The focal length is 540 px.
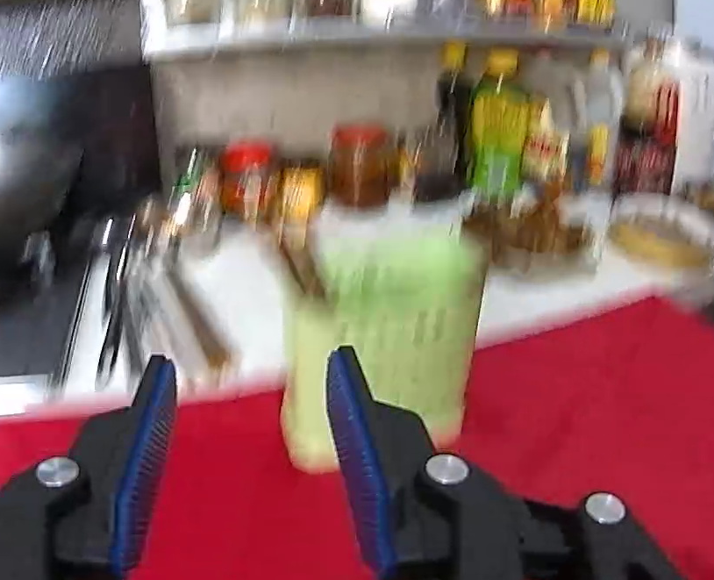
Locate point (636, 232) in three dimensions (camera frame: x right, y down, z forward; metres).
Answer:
(0.401, -0.069, 0.692)

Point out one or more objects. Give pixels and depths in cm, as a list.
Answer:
- green holder [382, 342]: 36.1 cm

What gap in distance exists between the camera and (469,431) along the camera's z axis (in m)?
0.43

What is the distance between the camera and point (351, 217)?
2.738 ft

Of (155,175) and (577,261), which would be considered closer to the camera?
(577,261)

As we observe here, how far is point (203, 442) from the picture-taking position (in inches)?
16.13

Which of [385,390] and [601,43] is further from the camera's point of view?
[601,43]

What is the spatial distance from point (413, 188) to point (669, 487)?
61.7 centimetres

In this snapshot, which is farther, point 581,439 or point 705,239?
point 705,239

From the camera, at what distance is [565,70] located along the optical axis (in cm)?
84.5

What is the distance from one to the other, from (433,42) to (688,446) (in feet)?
2.32

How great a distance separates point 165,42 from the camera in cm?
58.0

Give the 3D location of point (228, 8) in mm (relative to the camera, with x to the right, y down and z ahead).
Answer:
(-160, -376, 637)

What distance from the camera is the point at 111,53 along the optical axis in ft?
2.20

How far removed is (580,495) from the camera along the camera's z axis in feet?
1.20

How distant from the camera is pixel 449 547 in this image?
0.07 metres

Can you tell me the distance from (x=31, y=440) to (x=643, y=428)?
525 millimetres

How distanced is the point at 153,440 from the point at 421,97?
864 millimetres
